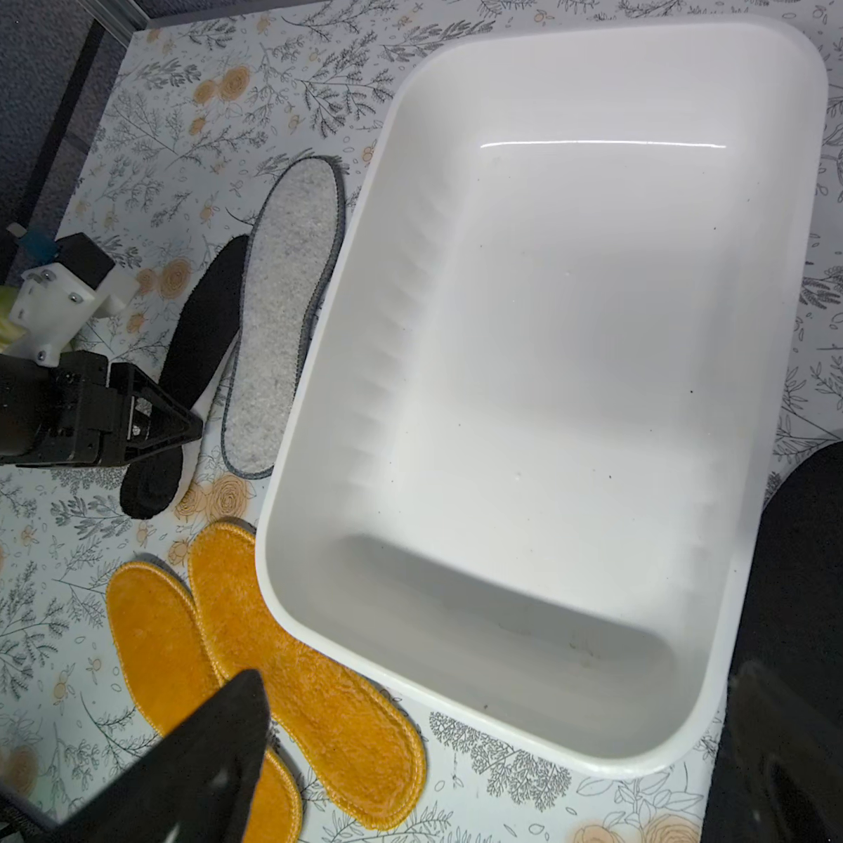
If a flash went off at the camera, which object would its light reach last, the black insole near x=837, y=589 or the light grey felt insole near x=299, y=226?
the light grey felt insole
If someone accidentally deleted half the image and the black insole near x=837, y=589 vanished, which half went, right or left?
right
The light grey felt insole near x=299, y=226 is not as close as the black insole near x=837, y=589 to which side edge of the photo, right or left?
right
